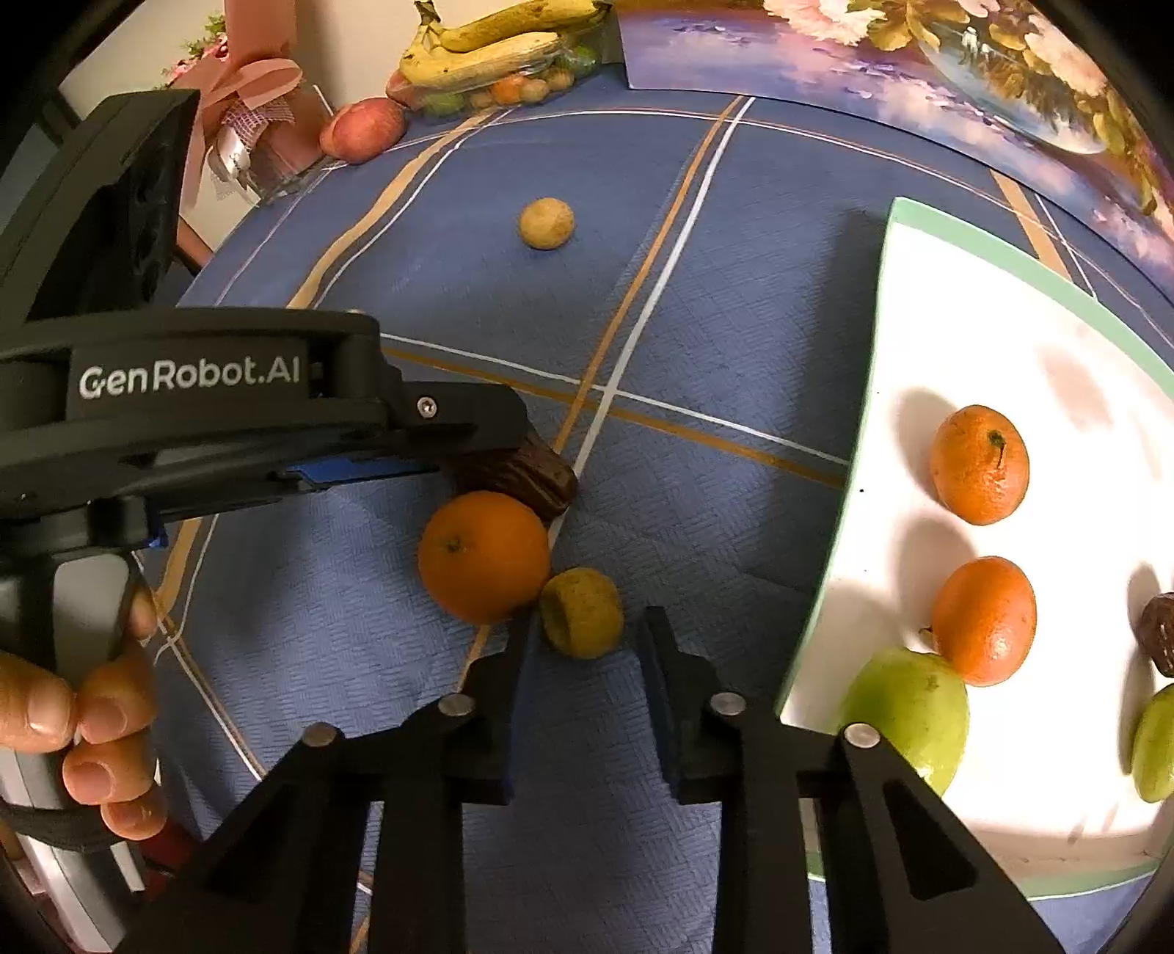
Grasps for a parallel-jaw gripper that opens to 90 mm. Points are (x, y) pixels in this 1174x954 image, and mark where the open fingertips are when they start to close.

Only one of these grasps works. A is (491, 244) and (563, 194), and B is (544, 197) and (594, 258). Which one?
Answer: B

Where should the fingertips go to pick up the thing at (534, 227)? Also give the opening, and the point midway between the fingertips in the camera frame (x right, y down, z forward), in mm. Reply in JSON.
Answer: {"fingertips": [[501, 250], [597, 215]], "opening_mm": 48, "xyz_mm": [-17, -128, 184]}

